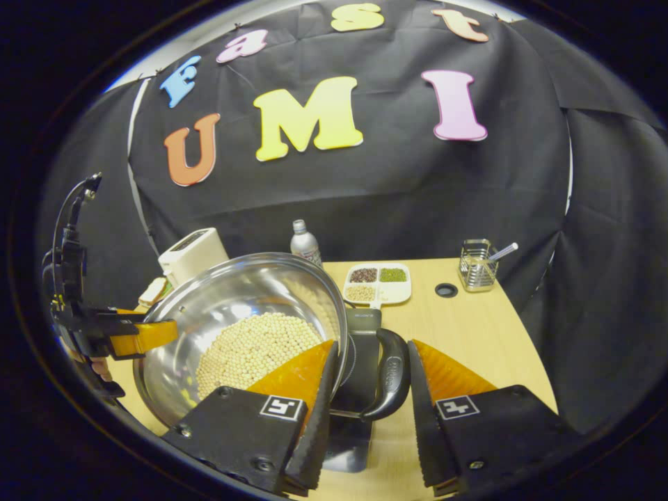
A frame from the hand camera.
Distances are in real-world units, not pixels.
Tell me the distance between point (525, 202) and point (407, 418). Approximately 76 cm.
Of point (385, 362) and point (543, 199), is the latter farther from the camera? Yep.
Which of point (407, 418) and point (447, 250) is the camera farther from? Point (447, 250).
How far away from the viewer does point (422, 222) sit? Approximately 67 cm.
Taking 120 cm as the threshold, is point (404, 115) beyond it from the camera? Nope.
Estimate the distance between the camera and point (525, 202). Approximately 51 cm.
